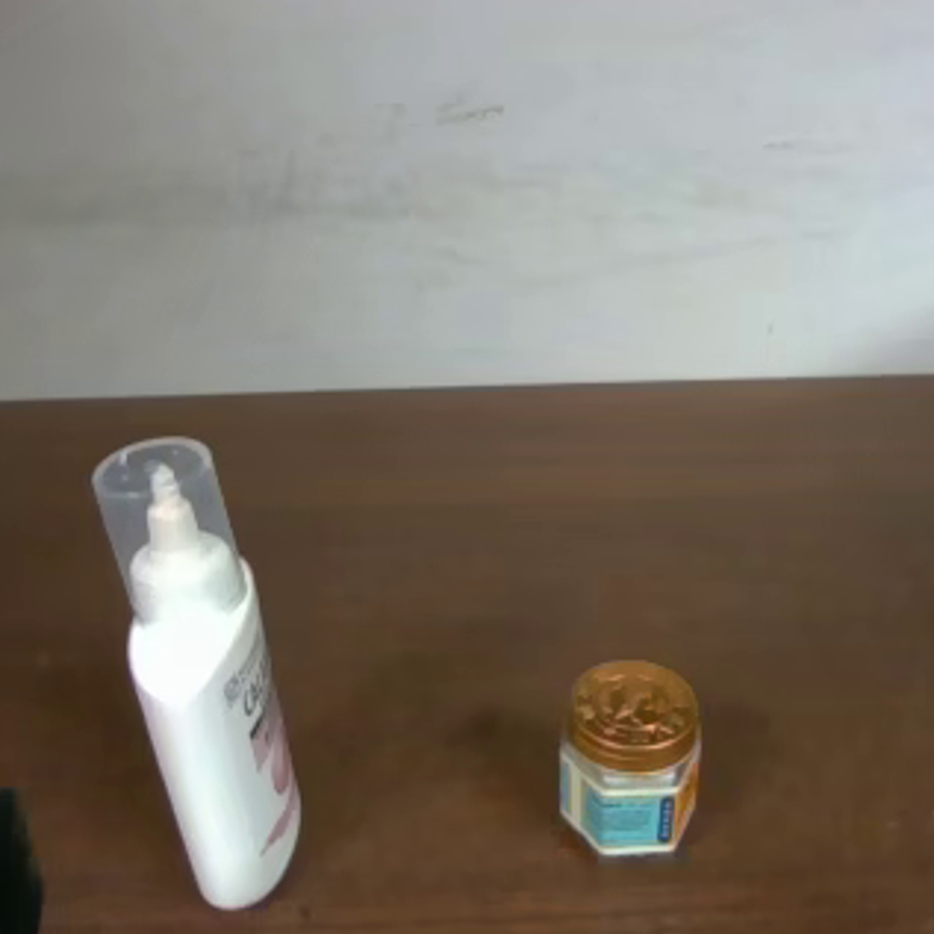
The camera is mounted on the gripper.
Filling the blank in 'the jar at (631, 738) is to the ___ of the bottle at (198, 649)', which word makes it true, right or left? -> right
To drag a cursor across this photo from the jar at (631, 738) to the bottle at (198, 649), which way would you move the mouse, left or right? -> left
